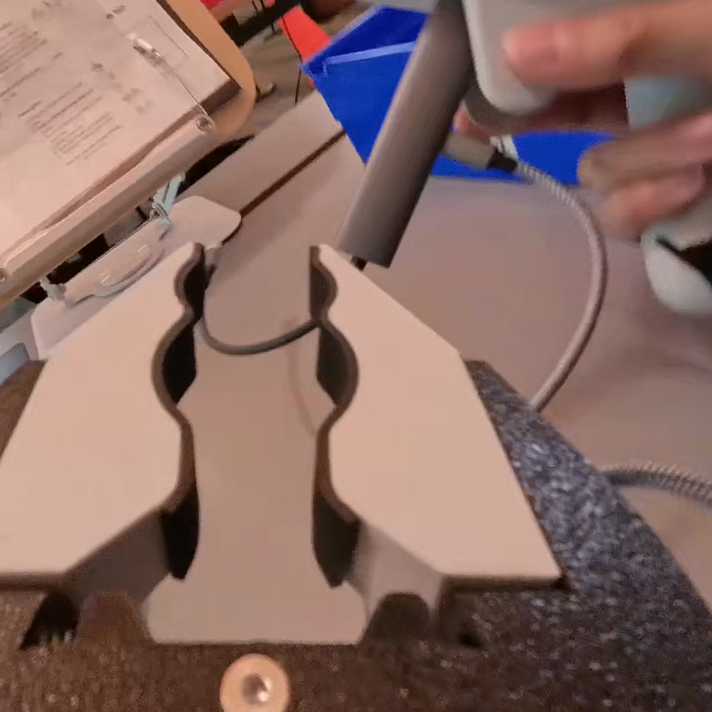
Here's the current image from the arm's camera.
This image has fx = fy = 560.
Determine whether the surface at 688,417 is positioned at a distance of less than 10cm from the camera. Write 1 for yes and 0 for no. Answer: 0
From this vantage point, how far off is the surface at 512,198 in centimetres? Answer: 36.2
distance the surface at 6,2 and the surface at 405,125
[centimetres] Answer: 38.3
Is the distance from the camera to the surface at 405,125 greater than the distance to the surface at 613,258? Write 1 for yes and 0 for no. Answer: 0
